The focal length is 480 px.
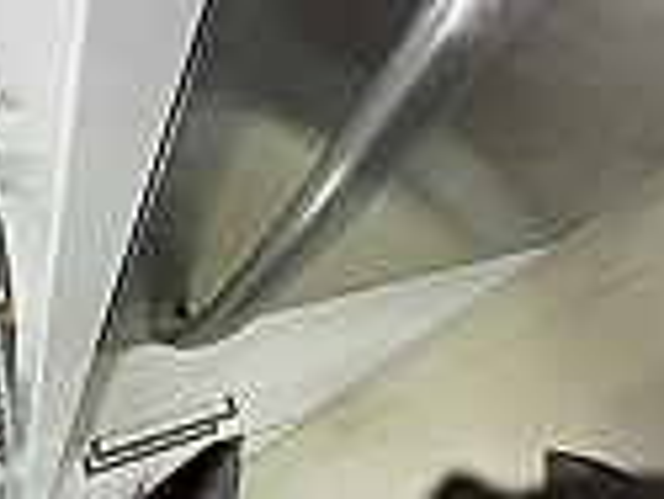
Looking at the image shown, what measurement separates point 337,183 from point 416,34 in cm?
5.5

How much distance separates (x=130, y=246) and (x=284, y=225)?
0.097 metres

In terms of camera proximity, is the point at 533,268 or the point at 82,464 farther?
the point at 533,268

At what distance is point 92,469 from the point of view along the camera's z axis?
0.780 m

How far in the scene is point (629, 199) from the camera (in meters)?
0.805

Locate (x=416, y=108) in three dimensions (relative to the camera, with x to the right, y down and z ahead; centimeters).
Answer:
(2.6, -4.3, 14.6)

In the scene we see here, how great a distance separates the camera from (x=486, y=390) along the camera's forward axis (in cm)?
106.6

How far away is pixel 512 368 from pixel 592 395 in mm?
160

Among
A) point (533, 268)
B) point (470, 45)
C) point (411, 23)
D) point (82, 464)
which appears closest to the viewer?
point (470, 45)

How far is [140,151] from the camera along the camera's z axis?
0.190 meters

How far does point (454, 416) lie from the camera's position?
114.9cm

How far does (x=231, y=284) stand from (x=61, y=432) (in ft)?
1.235

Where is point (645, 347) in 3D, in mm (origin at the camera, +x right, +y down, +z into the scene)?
(523, 165, 811)

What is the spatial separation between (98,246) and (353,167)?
0.138 meters

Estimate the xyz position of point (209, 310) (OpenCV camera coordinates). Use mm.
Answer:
(-69, 34, 269)

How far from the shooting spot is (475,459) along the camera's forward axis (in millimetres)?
1111

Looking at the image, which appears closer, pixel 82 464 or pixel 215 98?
pixel 215 98

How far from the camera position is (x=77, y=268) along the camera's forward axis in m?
0.236

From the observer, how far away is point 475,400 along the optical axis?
109.4 centimetres

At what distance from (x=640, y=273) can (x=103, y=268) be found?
2.764 feet

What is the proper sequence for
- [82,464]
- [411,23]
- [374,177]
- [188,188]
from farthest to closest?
[82,464] → [188,188] → [374,177] → [411,23]

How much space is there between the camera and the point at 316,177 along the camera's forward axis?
0.582 feet

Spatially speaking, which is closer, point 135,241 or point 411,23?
point 411,23
